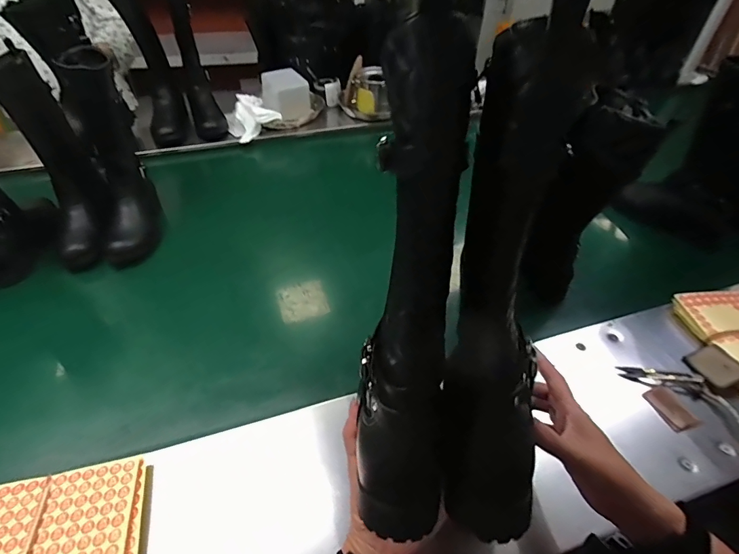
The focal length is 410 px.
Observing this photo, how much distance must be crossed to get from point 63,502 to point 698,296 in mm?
935

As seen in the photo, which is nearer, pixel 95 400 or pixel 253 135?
pixel 95 400

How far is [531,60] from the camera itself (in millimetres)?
196

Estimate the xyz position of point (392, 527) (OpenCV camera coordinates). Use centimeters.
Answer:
(1.6, 17.9, 29.6)

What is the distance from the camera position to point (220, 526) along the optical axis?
2.560 ft

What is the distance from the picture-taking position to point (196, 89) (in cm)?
111.6

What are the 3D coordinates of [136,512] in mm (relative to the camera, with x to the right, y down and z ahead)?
(-249, 250, 436)

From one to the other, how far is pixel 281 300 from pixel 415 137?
0.564m

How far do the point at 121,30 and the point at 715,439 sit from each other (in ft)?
5.165

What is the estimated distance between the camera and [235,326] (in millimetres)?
709

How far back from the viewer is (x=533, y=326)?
74.7 centimetres

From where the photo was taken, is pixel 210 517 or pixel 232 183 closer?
pixel 210 517

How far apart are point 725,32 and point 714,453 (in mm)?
1763

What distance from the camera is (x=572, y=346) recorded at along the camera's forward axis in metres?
0.649

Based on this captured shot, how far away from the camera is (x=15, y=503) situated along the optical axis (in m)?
0.432

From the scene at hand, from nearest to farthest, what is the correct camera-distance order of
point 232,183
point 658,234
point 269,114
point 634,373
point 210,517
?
point 634,373, point 210,517, point 658,234, point 269,114, point 232,183

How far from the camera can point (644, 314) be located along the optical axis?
0.695 meters

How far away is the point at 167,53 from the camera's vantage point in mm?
1134

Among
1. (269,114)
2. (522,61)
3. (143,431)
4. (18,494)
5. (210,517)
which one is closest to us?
(522,61)

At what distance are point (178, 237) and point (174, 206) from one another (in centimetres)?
59.5

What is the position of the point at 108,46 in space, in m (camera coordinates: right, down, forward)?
(-0.719, -0.635, 1.080)

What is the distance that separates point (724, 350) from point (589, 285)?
0.666 ft

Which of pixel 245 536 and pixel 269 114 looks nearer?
pixel 245 536
